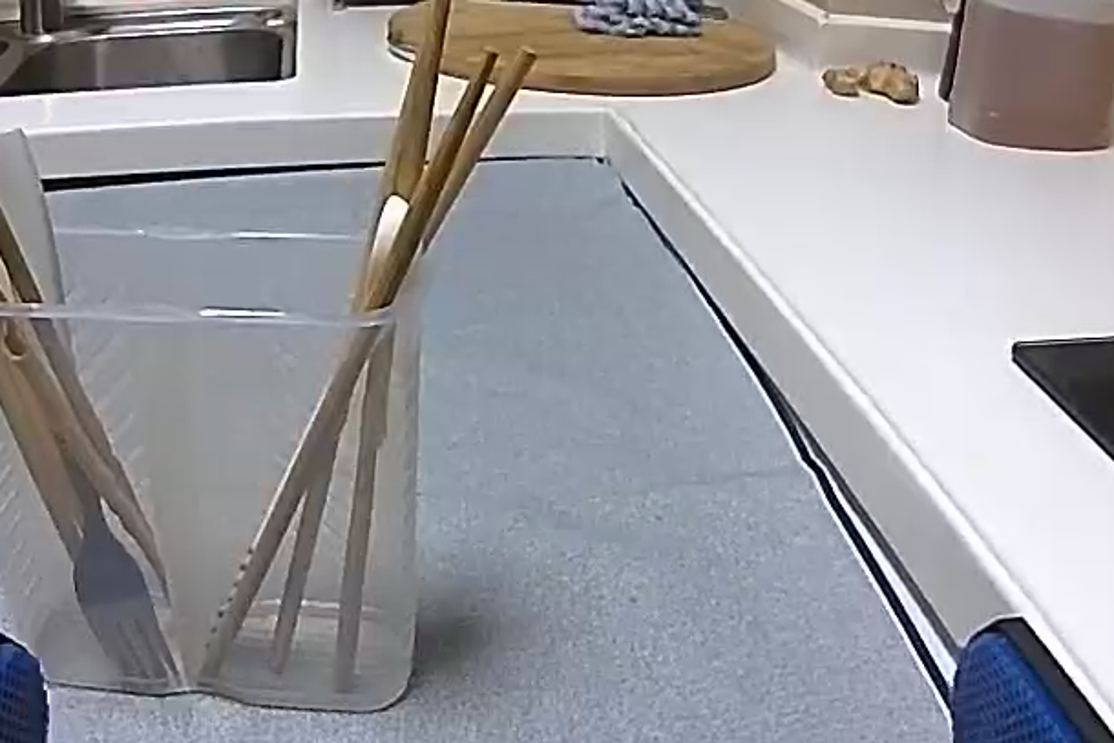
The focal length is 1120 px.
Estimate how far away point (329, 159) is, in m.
0.81
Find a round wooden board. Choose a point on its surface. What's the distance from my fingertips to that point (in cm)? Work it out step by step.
Where the fingertips would meet: pixel (501, 643), depth ≈ 12.9 cm
Round wooden board: pixel (724, 57), depth ≈ 91.6 cm
Forward = object depth - fingertip depth = 91.6 - 12.9 = 78.7 cm
Right of the fingertips ≈ 19.5 cm
Down from the fingertips ≈ -27.1 cm
Distance = sqrt(forward^2 + right^2 + down^2) = sqrt(78.7^2 + 19.5^2 + (-27.1)^2) = 85.5 cm
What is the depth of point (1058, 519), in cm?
37.9
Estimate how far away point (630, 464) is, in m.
0.50
